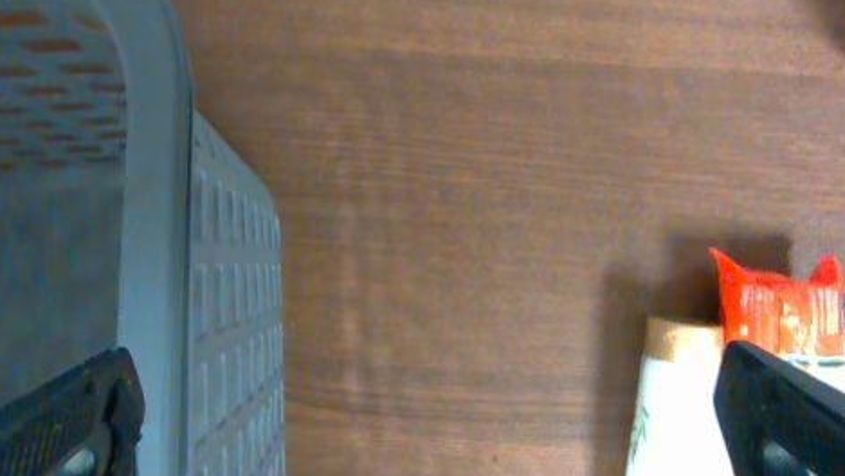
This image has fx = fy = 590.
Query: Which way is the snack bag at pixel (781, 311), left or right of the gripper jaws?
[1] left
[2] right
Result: 2
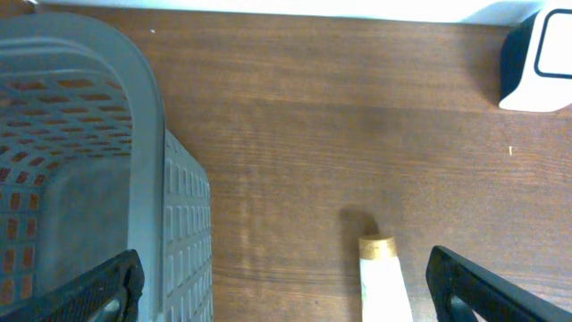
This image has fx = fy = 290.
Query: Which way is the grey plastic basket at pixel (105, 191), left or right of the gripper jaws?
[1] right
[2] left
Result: 2
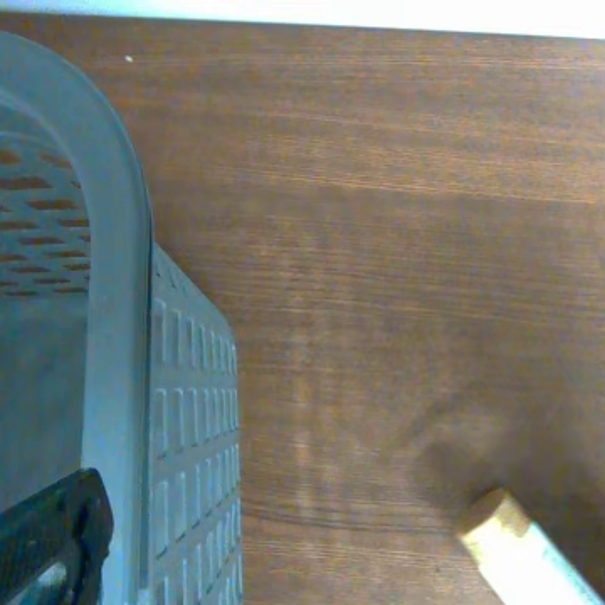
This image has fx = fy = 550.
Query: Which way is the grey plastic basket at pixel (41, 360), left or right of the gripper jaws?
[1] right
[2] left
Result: 2
